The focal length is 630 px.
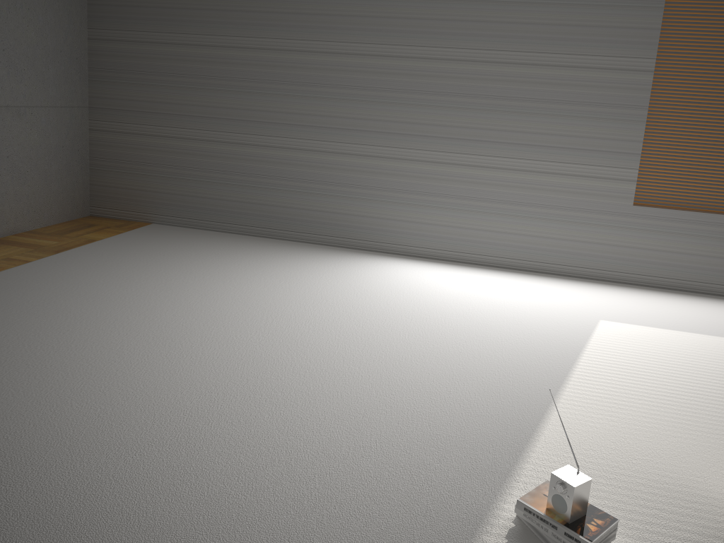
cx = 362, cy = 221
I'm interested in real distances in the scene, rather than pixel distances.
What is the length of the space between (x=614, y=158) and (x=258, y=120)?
122 inches

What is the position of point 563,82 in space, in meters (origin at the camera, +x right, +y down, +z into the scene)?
(1.63, -1.13, 5.08)

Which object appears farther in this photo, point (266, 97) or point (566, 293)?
point (266, 97)

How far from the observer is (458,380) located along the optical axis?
10.4 ft

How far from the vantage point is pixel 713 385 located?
3.33 metres

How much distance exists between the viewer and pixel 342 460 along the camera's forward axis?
7.87ft

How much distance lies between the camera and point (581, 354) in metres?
3.63

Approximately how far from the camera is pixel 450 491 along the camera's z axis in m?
2.25

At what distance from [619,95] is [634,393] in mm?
2706

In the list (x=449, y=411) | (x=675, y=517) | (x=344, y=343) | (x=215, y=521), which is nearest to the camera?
(x=215, y=521)

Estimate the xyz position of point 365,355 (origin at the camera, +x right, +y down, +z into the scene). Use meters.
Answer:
(0.02, 0.73, 3.40)

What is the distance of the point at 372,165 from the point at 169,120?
6.66 ft

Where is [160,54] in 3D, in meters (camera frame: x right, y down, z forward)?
(-1.89, -1.57, 5.87)

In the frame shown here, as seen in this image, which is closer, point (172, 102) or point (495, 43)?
point (495, 43)

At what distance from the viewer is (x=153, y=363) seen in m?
3.11

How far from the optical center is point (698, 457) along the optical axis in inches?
102

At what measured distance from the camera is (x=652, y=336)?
4022 millimetres

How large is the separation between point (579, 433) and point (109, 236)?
14.3 feet

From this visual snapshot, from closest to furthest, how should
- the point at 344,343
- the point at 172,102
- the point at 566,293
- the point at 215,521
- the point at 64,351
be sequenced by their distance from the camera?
the point at 215,521, the point at 64,351, the point at 344,343, the point at 566,293, the point at 172,102

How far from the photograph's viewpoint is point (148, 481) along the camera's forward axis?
2.18 meters

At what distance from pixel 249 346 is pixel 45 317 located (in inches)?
48.6

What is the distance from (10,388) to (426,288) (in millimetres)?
2830

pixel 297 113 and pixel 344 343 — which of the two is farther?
pixel 297 113
